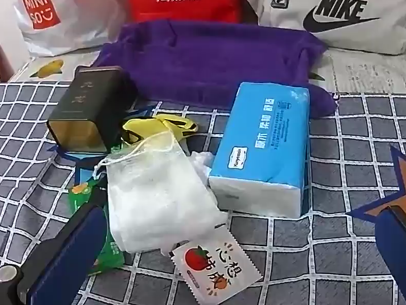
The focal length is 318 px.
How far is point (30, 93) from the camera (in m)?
0.483
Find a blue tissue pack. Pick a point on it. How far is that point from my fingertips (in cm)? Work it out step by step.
Where the fingertips would meet: at (244, 202), depth ≈ 12.9 cm
Blue tissue pack: at (264, 151), depth ≈ 30.7 cm
Forward = object depth - fingertip depth = 30.7 - 12.9 = 17.8 cm
Right of the fingertips ≈ 2.2 cm
Down from the fingertips ≈ -0.1 cm
Total distance = sqrt(forward^2 + right^2 + down^2) = sqrt(17.8^2 + 2.2^2 + (-0.1)^2) = 17.9 cm
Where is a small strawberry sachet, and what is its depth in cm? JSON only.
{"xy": [216, 271], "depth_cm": 26.0}
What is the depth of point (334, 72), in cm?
51.5
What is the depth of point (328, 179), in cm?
34.8
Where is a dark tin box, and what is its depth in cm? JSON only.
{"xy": [93, 106], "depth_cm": 37.2}
